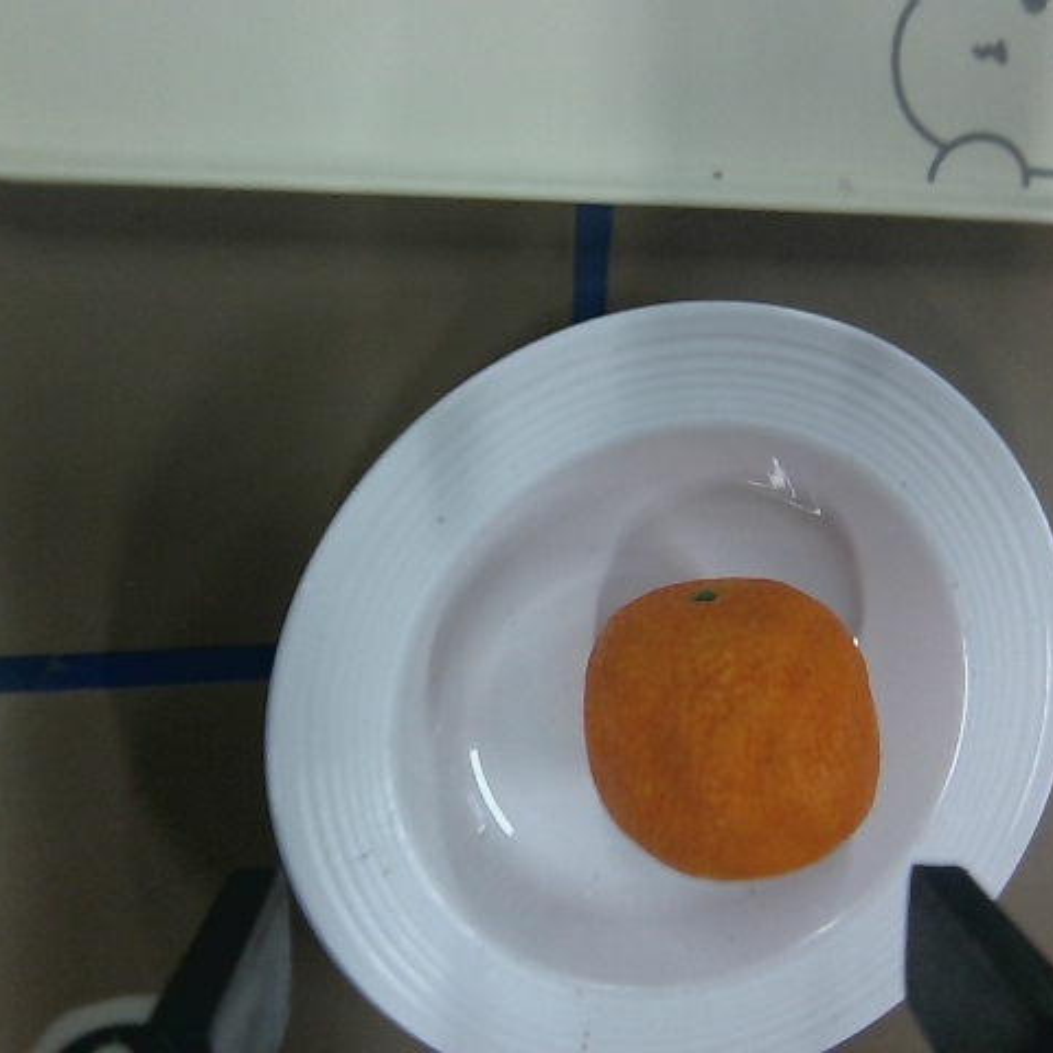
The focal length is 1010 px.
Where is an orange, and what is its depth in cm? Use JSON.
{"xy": [729, 696], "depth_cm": 25.1}
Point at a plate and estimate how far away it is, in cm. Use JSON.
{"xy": [650, 448], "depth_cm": 28.4}
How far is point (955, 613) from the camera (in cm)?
31.2
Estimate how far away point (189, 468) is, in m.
0.285
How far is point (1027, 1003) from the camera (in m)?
0.111
